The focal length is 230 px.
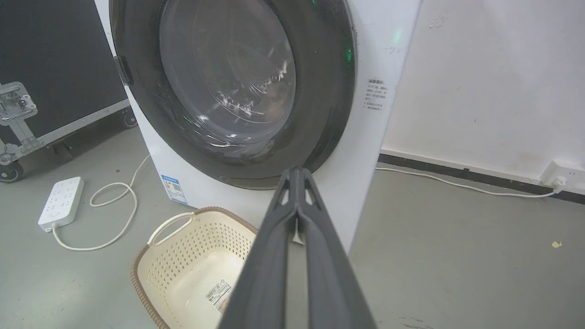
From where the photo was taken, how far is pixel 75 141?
3.575ft

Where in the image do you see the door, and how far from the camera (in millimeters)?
(233, 86), 476 millimeters

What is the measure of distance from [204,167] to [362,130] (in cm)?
36.3

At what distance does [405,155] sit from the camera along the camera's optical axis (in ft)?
3.048

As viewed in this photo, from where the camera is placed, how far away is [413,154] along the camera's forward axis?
919mm

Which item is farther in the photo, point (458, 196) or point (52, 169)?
point (52, 169)

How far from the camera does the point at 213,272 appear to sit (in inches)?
23.09

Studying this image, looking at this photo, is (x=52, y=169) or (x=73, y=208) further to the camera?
(x=52, y=169)

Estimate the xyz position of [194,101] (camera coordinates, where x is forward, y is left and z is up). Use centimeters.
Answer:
(51.7, 22.4, 14.2)

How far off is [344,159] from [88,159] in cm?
120.0

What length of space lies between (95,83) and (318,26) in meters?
1.180

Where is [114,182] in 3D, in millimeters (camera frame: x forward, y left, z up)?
(884, 716, -79)

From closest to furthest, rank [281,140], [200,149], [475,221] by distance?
[281,140] < [200,149] < [475,221]

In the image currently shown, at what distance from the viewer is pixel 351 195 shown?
1.529ft

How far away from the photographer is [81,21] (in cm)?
87.4

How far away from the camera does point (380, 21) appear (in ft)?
0.946

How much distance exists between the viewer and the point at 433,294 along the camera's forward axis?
548 millimetres

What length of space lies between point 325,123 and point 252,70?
7.82 inches
